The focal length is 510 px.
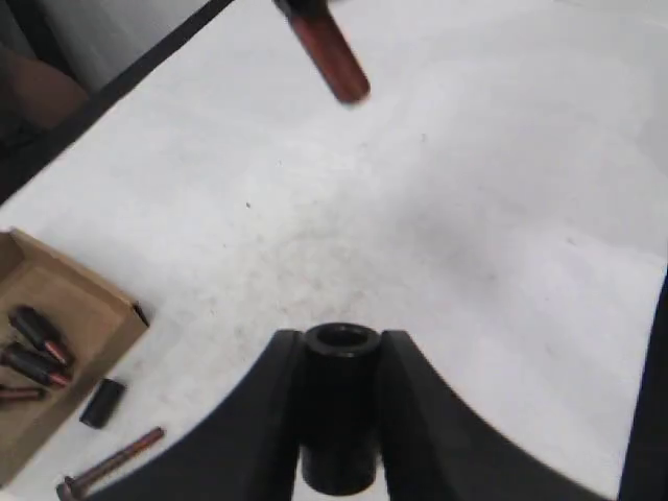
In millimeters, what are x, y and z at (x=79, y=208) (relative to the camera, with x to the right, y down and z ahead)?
(-250, -20, 508)

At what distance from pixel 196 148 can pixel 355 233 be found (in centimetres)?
20.1

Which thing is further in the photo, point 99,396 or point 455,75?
point 455,75

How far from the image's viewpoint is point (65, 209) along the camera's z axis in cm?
50.8

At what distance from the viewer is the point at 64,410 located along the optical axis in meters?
0.381

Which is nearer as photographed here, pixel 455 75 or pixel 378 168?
pixel 378 168

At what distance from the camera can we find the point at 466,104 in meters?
0.575

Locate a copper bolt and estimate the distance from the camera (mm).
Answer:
(332, 57), 123 mm

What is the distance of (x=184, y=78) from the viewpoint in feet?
2.020

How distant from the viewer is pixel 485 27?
65.4 cm

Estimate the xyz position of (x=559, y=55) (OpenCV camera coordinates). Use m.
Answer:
(0.266, -0.204, 0.616)

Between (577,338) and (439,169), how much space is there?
20.2 centimetres

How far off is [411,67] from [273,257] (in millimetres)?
300

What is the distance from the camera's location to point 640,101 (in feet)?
1.856

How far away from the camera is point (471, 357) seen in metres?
0.410

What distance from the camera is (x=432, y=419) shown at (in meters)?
0.079

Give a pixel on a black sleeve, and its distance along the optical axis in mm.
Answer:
(336,419), 109 mm

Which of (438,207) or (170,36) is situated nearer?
(438,207)

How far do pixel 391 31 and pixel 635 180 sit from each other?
33.4 centimetres
